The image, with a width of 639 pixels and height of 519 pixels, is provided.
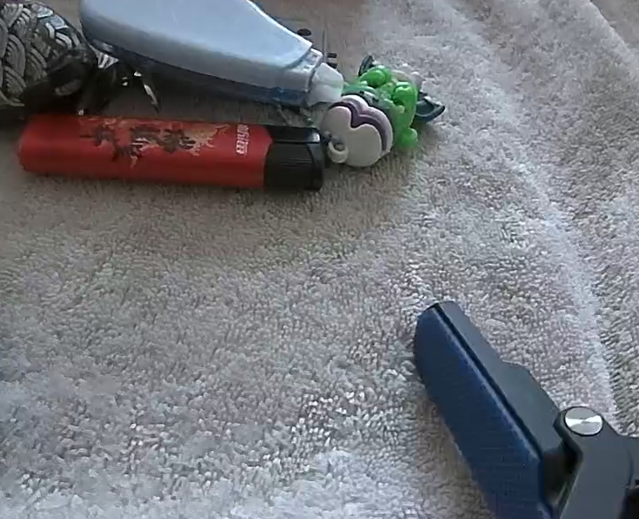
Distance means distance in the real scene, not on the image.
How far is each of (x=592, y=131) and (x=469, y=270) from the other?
88mm

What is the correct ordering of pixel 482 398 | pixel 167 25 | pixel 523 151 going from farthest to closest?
pixel 523 151 > pixel 167 25 > pixel 482 398

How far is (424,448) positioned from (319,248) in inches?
2.20

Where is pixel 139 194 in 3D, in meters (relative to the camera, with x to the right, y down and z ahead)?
(-0.047, -0.017, 0.137)

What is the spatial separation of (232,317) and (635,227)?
0.126m

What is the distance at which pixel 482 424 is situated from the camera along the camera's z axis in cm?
9.1

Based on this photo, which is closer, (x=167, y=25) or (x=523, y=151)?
(x=167, y=25)

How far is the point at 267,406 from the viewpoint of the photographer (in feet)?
0.364

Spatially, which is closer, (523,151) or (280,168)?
(280,168)

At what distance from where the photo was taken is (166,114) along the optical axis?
0.500ft

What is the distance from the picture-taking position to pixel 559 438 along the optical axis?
0.078 m

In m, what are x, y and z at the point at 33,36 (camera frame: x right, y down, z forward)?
(-0.074, -0.058, 0.119)

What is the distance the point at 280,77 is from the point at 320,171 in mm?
28

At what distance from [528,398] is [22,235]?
0.393ft

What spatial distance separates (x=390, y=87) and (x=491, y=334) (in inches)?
3.01

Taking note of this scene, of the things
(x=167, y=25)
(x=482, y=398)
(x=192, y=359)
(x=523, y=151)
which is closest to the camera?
(x=482, y=398)

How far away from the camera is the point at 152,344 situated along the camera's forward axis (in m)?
0.114

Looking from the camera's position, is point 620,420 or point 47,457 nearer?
point 47,457

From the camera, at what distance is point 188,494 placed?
0.318 feet

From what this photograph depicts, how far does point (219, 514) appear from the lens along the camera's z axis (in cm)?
9.5

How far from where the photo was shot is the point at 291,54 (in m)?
0.141

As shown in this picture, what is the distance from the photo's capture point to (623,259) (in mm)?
146

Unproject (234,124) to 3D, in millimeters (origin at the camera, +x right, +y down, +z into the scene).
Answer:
(-23, -36, 142)
